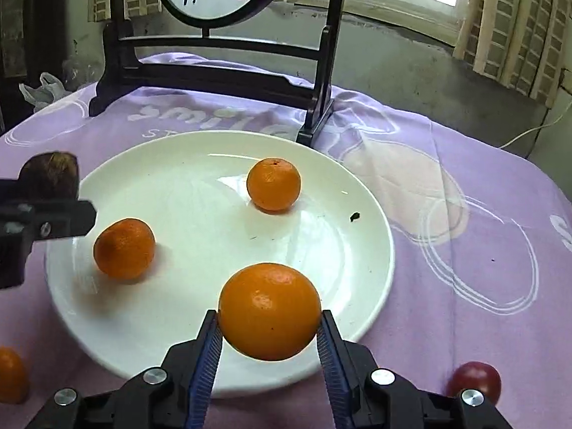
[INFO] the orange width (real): 4 centimetres
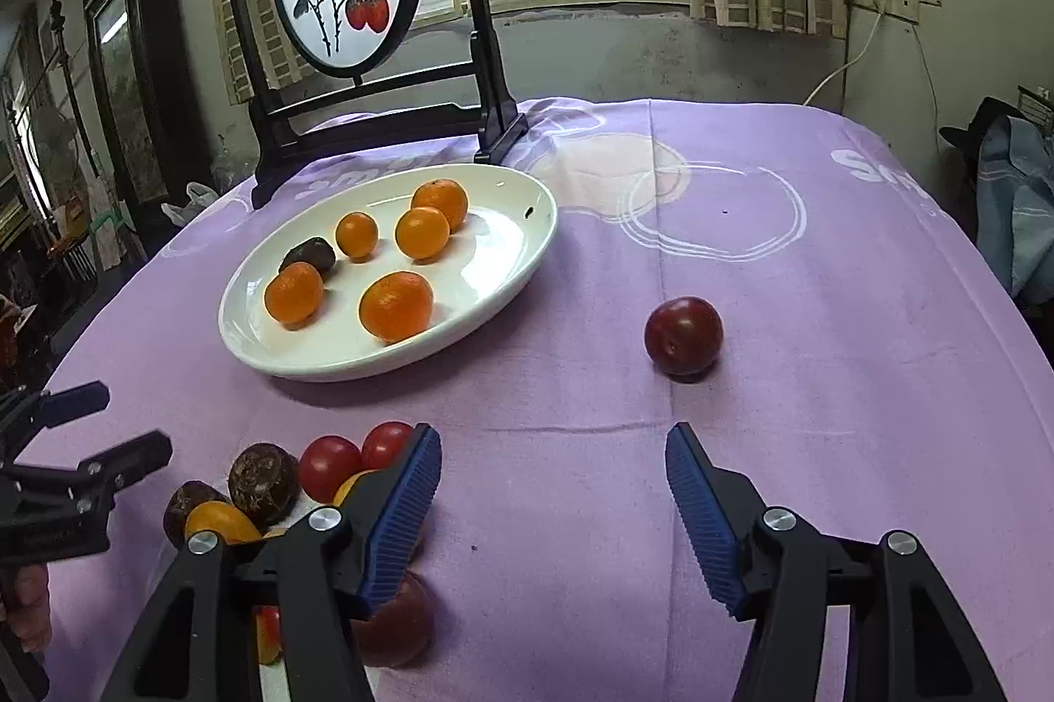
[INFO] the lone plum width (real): 4 centimetres
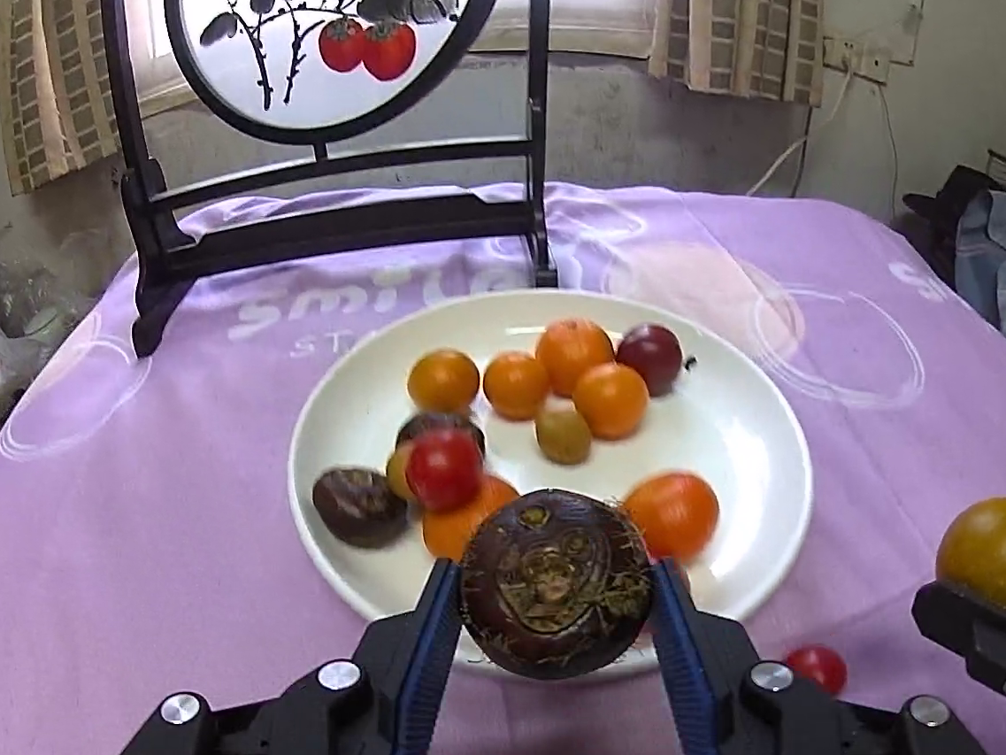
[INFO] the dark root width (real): 4 centimetres
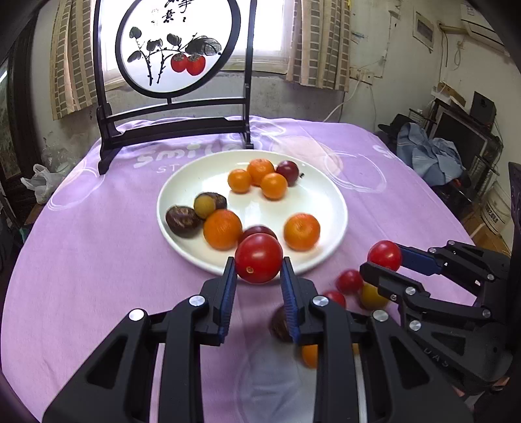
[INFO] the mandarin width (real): 4 centimetres
